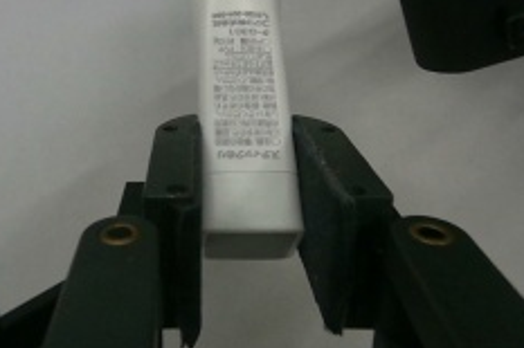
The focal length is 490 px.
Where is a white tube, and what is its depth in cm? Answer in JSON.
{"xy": [253, 203], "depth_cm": 8.0}
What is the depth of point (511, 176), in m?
0.153
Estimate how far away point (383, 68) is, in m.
0.177
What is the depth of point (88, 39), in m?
0.178
